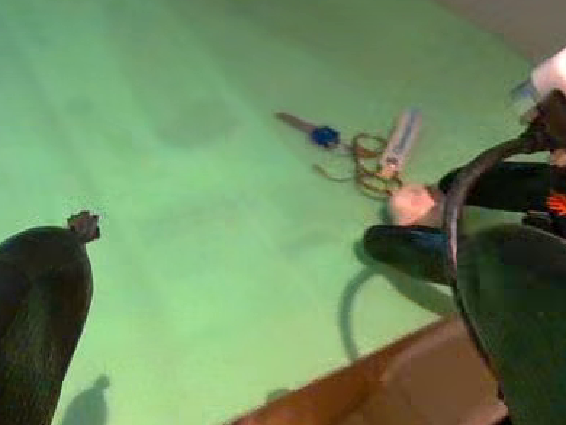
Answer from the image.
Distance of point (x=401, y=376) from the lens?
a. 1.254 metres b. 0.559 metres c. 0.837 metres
c. 0.837 metres
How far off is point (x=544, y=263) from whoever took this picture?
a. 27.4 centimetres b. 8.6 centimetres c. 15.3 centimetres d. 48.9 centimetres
b. 8.6 centimetres
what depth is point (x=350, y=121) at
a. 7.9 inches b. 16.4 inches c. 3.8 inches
b. 16.4 inches
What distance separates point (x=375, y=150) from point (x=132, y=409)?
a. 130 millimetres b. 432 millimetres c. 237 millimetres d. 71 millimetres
c. 237 millimetres
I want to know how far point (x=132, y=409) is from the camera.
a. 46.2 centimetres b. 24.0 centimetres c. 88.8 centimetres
b. 24.0 centimetres
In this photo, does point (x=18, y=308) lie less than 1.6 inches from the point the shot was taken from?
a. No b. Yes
a. No
